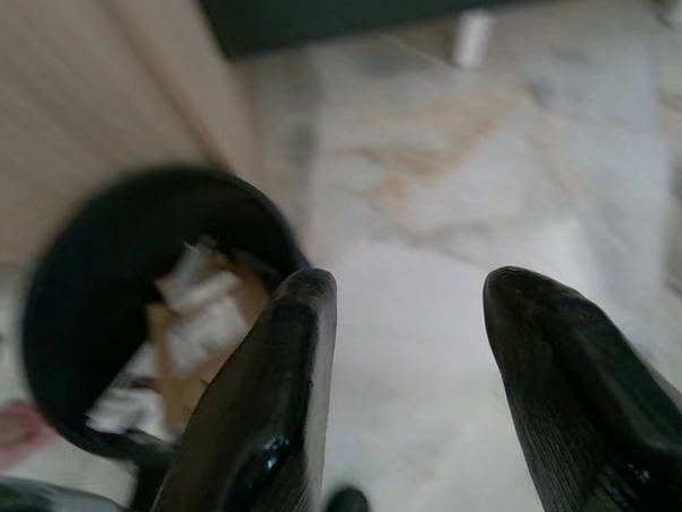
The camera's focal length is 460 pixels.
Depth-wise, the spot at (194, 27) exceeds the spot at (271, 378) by 409 millimetres.
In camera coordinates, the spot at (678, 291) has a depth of 654 millimetres.
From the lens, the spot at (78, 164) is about 484 millimetres away.
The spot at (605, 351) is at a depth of 63 millimetres.
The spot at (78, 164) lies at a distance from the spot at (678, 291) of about 795 millimetres.
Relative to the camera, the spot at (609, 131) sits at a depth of 784 millimetres.
